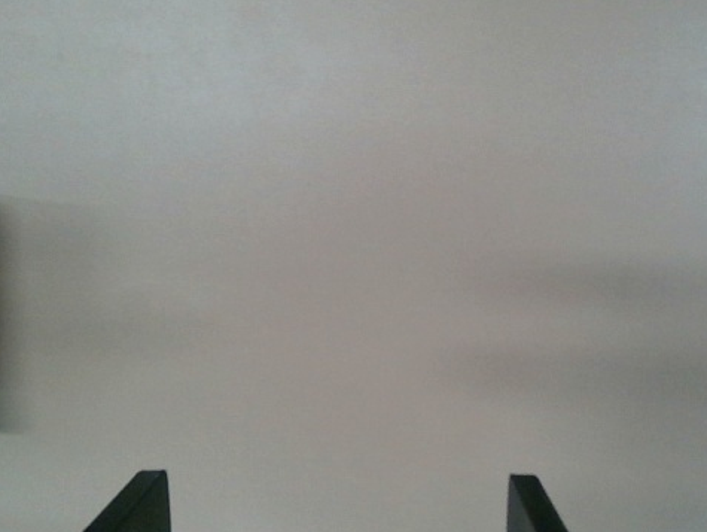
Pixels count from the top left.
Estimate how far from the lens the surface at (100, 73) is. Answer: Maybe 54 centimeters.
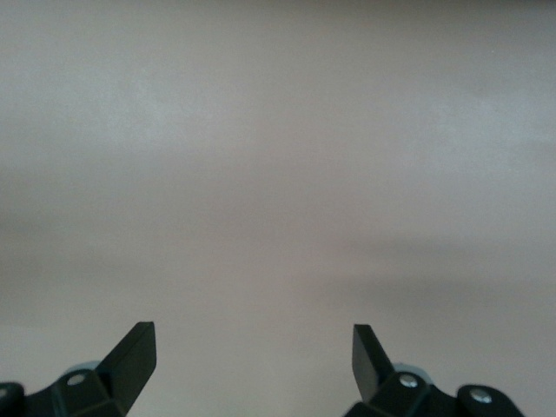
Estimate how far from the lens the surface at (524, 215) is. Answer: Maybe 57 centimeters.
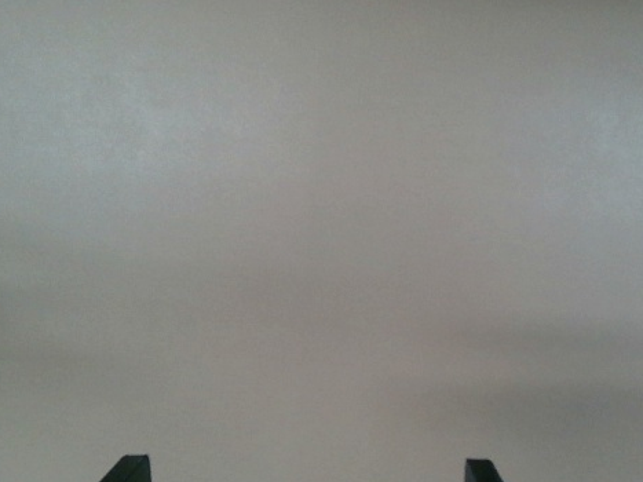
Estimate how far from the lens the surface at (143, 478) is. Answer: Maybe 14 centimeters.
